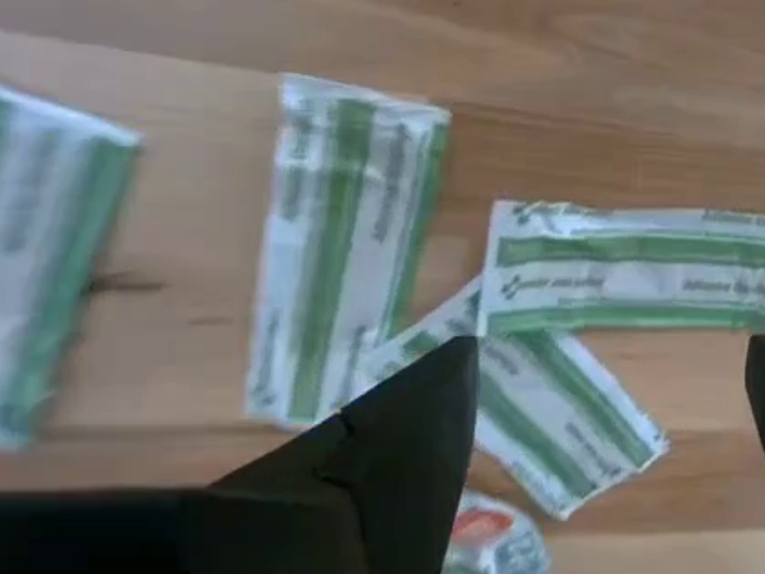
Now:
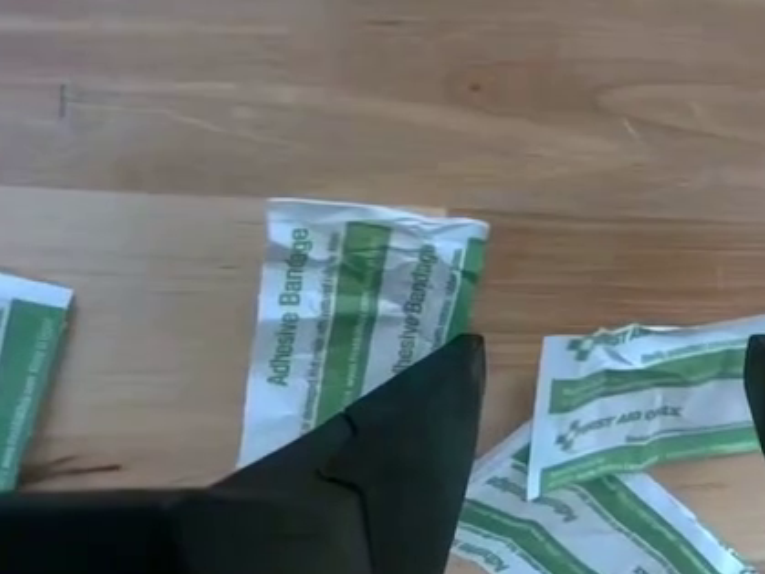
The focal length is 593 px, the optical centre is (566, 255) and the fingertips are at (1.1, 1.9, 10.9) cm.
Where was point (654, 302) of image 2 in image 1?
[584, 187]
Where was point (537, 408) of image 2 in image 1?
[487, 260]
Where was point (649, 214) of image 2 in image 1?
[582, 117]
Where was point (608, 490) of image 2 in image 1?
[544, 349]
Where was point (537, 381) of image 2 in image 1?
[488, 236]
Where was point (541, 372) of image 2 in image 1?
[491, 228]
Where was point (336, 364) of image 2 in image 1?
[333, 210]
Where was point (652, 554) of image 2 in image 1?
[580, 413]
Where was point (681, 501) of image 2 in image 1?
[604, 367]
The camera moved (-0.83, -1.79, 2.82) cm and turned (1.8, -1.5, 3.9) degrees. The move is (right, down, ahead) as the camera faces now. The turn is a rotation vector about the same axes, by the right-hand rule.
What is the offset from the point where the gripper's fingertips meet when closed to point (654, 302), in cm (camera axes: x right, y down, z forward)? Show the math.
Same point in image 1: (584, 187)
Lens distortion: small
Without the rotation = (584, 187) rotated by (-1.8, 1.5, -3.9) degrees = (595, 204)
Shift in y = 204 - 302 = -98 px
Pixels from centre = 204 - 255 = -51 px
Depth = (focal length × move down - pixels from centre × move ahead) / shift = (593 × (-1.79) - (-51) × 2.82) / (-98) = (-1061.47 - (-143.82)) / (-98) = -917.65 / (-98) = 9.4 cm
Right of the camera = (x - centre x) × depth / focal length = (654 - 566) × 9.4 / 593 = 1.4 cm
Down from the camera = (y - centre y) × depth / focal length = (302 - 255) × 9.4 / 593 = 0.7 cm
From the fingertips = (right, down, depth) - fingertips = (1.4, 0.7, 9.4) - (1.1, 1.9, 10.9) = (0.3, -1.2, -1.5) cm
Is that point where the fingertips would close? maybe
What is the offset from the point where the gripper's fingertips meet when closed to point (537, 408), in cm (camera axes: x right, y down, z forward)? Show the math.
Same point in image 1: (487, 260)
Lens distortion: small
Without the rotation = (487, 260) rotated by (-1.8, 1.5, -3.9) degrees = (504, 283)
Shift in y = 283 - 408 = -125 px
Pixels from centre = 283 - 255 = 28 px
Depth = (focal length × move down - pixels from centre × move ahead) / shift = (593 × (-1.79) - 28 × 2.82) / (-125) = (-1061.47 - 78.96) / (-125) = -1140.43 / (-125) = 9.1 cm
Right of the camera = (x - centre x) × depth / focal length = (537 - 566) × 9.1 / 593 = -0.4 cm
Down from the camera = (y - centre y) × depth / focal length = (408 - 255) × 9.1 / 593 = 2.3 cm
From the fingertips = (right, down, depth) - fingertips = (-0.4, 2.3, 9.1) - (1.1, 1.9, 10.9) = (-1.5, 0.4, -1.8) cm
Is that point where the fingertips would close? yes
